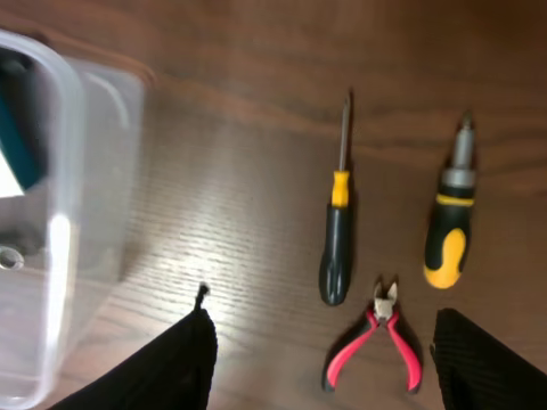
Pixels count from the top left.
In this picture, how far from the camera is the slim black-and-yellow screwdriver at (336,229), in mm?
257
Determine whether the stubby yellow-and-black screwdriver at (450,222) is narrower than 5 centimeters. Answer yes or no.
yes
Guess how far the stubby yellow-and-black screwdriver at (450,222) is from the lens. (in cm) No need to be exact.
25
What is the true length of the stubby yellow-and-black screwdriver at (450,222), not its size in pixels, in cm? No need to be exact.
12
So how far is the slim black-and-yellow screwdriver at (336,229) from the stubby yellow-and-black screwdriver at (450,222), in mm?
77
